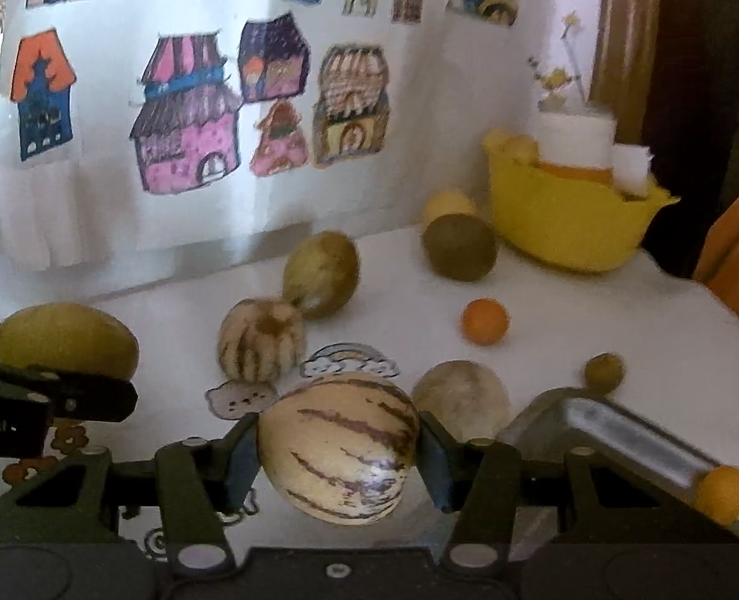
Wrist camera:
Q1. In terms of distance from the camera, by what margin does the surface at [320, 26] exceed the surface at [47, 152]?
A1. Something like 8 centimeters.

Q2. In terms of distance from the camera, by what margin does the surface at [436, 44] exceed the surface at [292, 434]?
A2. Something like 27 centimeters.

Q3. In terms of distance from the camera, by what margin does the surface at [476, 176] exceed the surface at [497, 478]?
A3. Something like 43 centimeters.

